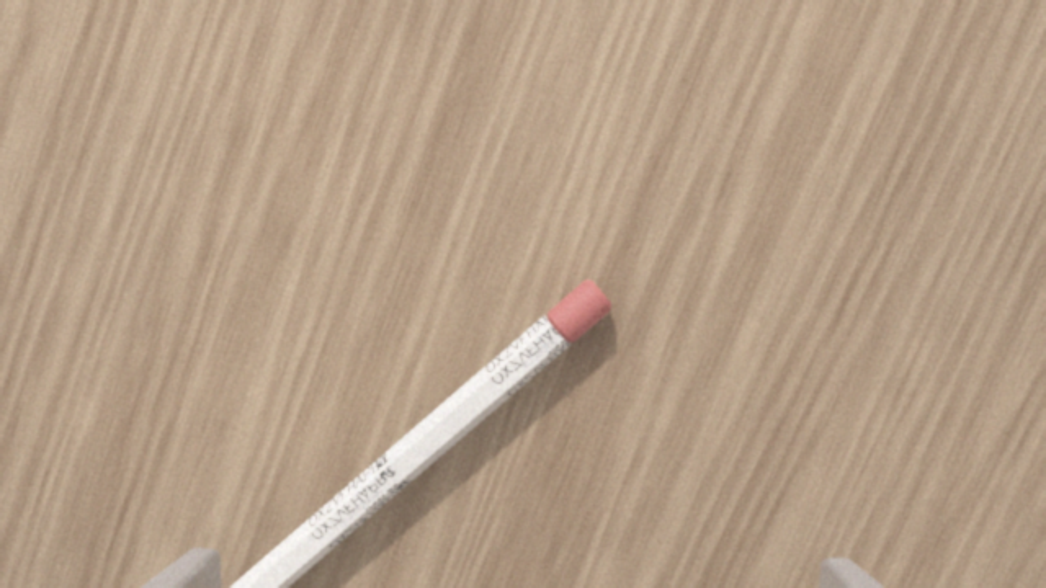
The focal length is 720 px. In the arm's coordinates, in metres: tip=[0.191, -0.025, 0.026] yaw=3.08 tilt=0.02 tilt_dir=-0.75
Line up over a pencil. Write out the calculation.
Pencil: at (430, 438)
Spot straight below the gripper: (524, 485)
Offset right in the picture ≈ -0.021 m
Offset up in the picture ≈ 0.014 m
Picture right, in the arm's axes = (cos(yaw), sin(yaw)) = (cos(3.08), sin(3.08)) = (-0.998, 0.062)
Picture up, in the arm's axes = (-sin(yaw), cos(yaw)) = (-0.062, -0.998)
Move = offset right × picture right + offset up × picture up = -0.021 × (-0.998, 0.062) + 0.014 × (-0.062, -0.998) = (0.020, -0.015) m
New position = tip + move = (0.191, -0.025) + (0.020, -0.015) = (0.211, -0.040) m
Length of the move = √(0.020² + (-0.015)²) = 0.025 m
Lined up before the move (within 0.02 m)? 0.025 ≥ 0.02, so no
